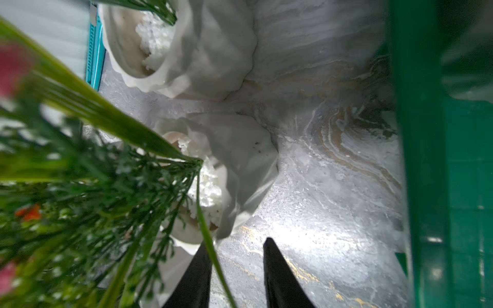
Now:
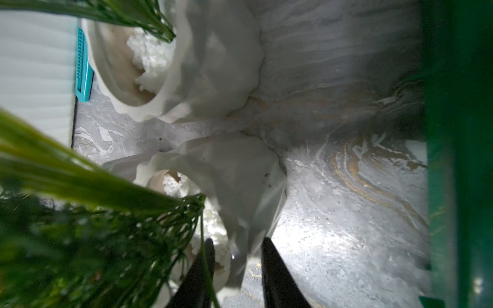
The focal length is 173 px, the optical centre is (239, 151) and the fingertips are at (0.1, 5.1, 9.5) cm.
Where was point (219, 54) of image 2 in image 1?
[215, 32]
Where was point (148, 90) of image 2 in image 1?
[153, 69]
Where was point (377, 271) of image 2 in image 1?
[360, 236]
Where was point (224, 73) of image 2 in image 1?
[221, 52]
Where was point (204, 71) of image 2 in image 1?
[202, 46]
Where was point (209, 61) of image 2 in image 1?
[207, 38]
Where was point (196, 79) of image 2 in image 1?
[195, 53]
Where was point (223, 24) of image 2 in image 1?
[219, 6]
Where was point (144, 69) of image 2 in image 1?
[150, 52]
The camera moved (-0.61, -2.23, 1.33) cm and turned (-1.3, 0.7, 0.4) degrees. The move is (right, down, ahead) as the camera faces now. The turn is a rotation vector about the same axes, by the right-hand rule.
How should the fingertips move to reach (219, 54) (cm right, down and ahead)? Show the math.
Match in image 1: (215, 32)
Lens distortion: small, but non-square pixels can throw off triangulation
Depth ≈ 8.8 cm
Right of the camera ≈ -1.0 cm
Down from the camera ≈ -4.6 cm
Offset = (right, down, depth) − fingertips = (-1.0, -4.6, 8.8) − (0.1, 5.1, 9.5) = (-1.1, -9.7, -0.7) cm
Is that point where the fingertips would close? no
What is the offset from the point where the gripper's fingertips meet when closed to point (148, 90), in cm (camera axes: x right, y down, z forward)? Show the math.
Match in image 1: (153, 69)
Lens distortion: small
Corrected for the turn = (153, 69) rotated by (1.3, -0.7, -0.4) degrees = (149, 64)
Shift in y = 64 − 90 = -26 px
Pixels from centre = 64 − 151 = -87 px
Depth = (focal length × move down − pixels from centre × move ahead) / shift = (173 × (-2.23) − (-87) × 1.33) / (-26) = (-385.79 − (-115.71)) / (-26) = -270.08 / (-26) = 10.4 cm
Right of the camera ≈ -5.5 cm
Down from the camera ≈ -3.4 cm
Offset = (right, down, depth) − fingertips = (-5.5, -3.4, 10.4) − (0.1, 5.1, 9.5) = (-5.6, -8.5, 0.9) cm
Is that point where the fingertips would close? no
